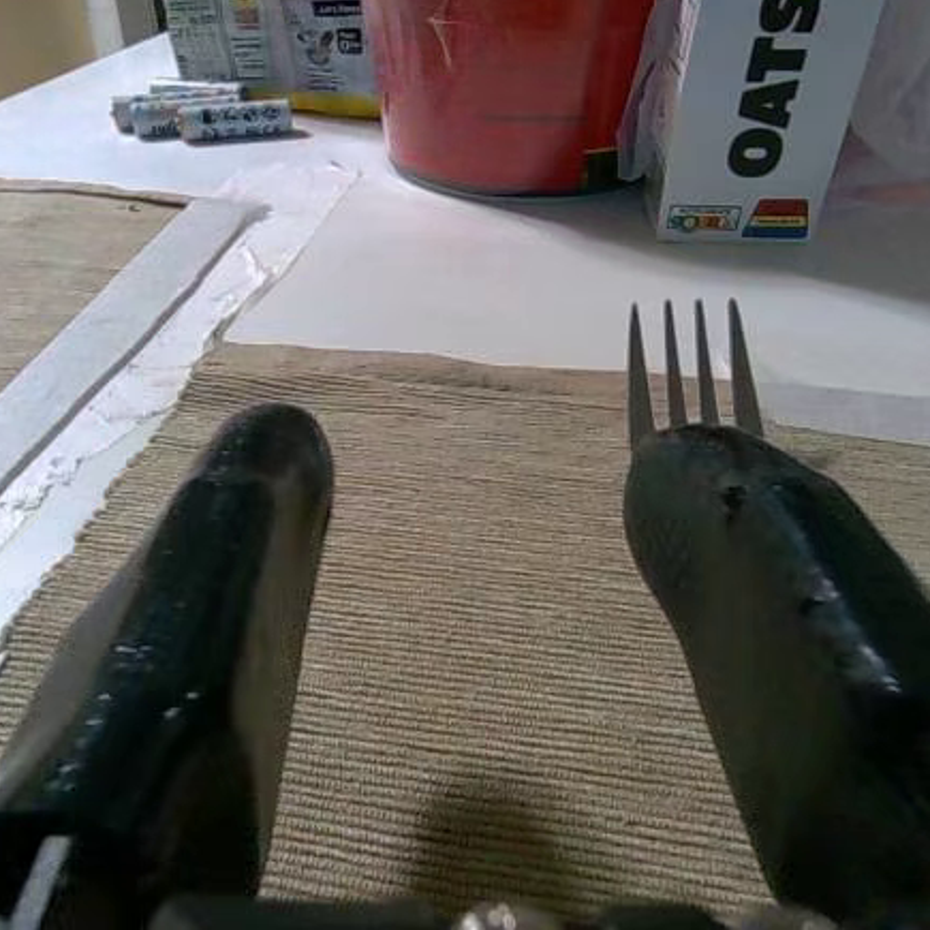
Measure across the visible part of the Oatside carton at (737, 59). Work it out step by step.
Actual span ≈ 4.9 cm
Opposite edges: (673, 44), (856, 88)
Span in the image = √((856 − 673)² + (88 − 44)²) = 188 px
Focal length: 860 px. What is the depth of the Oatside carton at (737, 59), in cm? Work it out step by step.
Distance = focal length × actual span / span in the image = 860 × 4.9 / 188 = 22.4 cm
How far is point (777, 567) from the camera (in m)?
0.072
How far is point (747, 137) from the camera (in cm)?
23.5
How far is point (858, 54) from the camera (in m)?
0.220
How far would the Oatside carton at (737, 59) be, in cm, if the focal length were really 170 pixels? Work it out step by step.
Distance = focal length × actual span / span in the image = 170 × 4.9 / 188 = 4.4 cm
